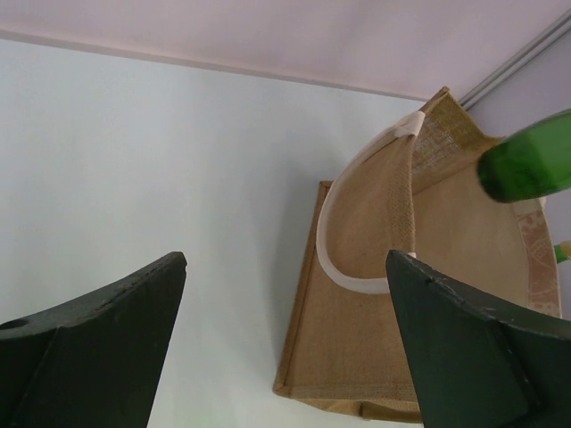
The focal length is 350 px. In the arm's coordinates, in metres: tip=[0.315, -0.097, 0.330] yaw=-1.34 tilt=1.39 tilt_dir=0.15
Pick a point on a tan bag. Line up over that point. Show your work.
Tan bag: pixel (409, 195)
Where the gripper would land: (180, 348)
Offset right in the image ≈ 0.143 m
Offset up in the image ≈ 0.101 m
Image right, in the arm's axes = (cos(yaw), sin(yaw)) = (cos(-1.34), sin(-1.34)) = (0.229, -0.973)
Image up, in the arm's axes = (-sin(yaw), cos(yaw)) = (0.973, 0.229)
Move = offset right × image right + offset up × image up = 0.143 × (0.229, -0.973) + 0.101 × (0.973, 0.229) = (0.131, -0.116) m
Goal = tip + move = (0.315, -0.097) + (0.131, -0.116) = (0.446, -0.213) m
Length of the move = √(0.131² + (-0.116)²) = 0.175 m
Lined up to begin with (within 0.02 m)? 0.175 ≥ 0.02, so no
